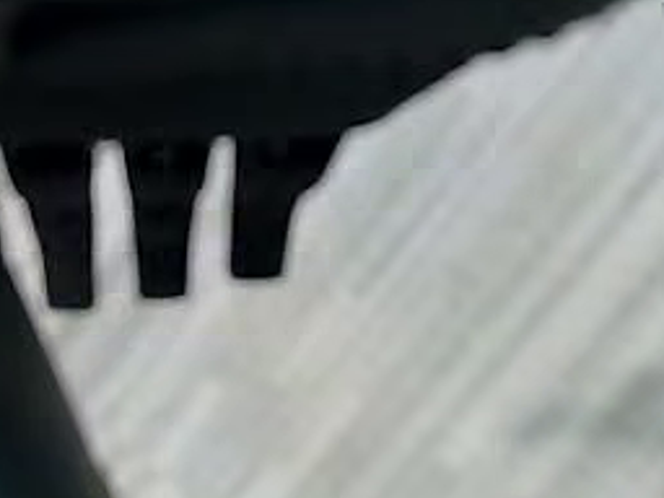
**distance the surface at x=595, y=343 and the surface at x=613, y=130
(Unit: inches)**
around 7.1in

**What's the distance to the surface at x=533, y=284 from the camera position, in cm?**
around 69.1cm

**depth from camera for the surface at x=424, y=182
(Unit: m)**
around 0.761m

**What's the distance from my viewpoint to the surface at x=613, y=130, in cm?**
around 71.9cm

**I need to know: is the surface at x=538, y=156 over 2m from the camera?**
no

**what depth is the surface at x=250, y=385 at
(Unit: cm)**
around 75.0cm

